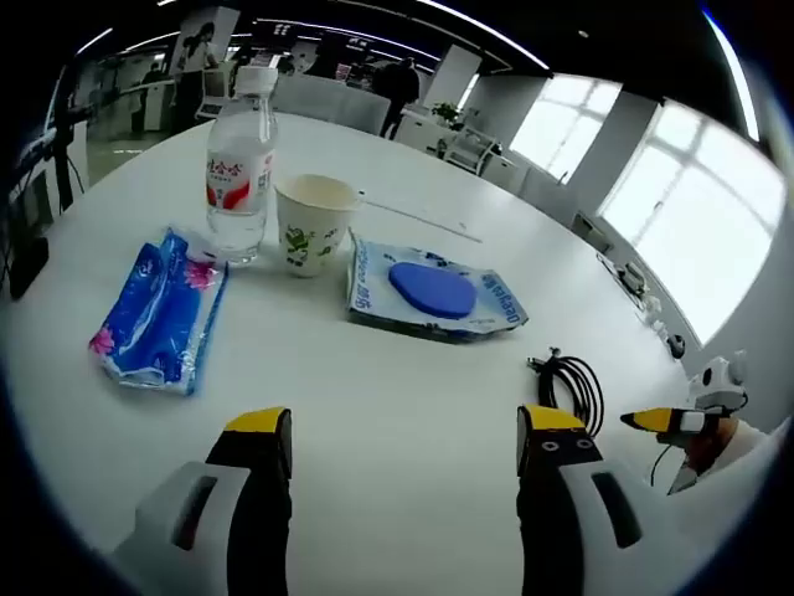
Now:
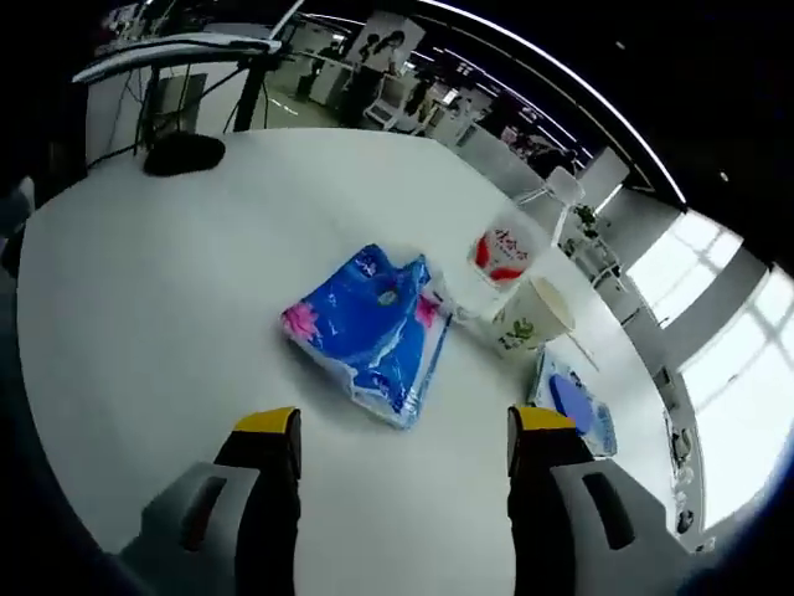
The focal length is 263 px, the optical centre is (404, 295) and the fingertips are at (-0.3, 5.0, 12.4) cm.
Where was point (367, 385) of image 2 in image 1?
[140, 367]
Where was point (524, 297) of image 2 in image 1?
[278, 207]
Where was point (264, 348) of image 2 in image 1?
[87, 377]
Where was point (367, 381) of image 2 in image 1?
[142, 363]
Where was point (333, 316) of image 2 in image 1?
[122, 323]
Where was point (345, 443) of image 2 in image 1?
[154, 427]
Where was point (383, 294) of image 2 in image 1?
[153, 281]
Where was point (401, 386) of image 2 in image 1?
[176, 354]
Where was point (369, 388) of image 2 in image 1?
[141, 368]
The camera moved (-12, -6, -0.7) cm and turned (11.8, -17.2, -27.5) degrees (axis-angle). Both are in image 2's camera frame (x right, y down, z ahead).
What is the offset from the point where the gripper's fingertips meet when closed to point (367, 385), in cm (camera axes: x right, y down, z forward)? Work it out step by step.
In image 1: (140, 367)
Lens distortion: too large to triangulate
Estimated depth ≈ 15.2 cm
Right of the camera ≈ -2.2 cm
Down from the camera ≈ 5.5 cm
Offset = (right, down, depth) − fingertips = (-2.2, 5.5, 15.2) − (-0.3, 5.0, 12.4) = (-1.9, 0.5, 2.8) cm
Is that point where the fingertips would close? no
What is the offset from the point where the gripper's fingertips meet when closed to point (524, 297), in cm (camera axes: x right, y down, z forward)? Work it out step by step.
In image 1: (278, 207)
Lens distortion: too large to triangulate
Estimated depth ≈ 22.9 cm
Right of the camera ≈ 11.2 cm
Down from the camera ≈ 0.2 cm
Offset = (right, down, depth) − fingertips = (11.2, 0.2, 22.9) − (-0.3, 5.0, 12.4) = (11.5, -4.8, 10.5) cm
Is that point where the fingertips would close? no
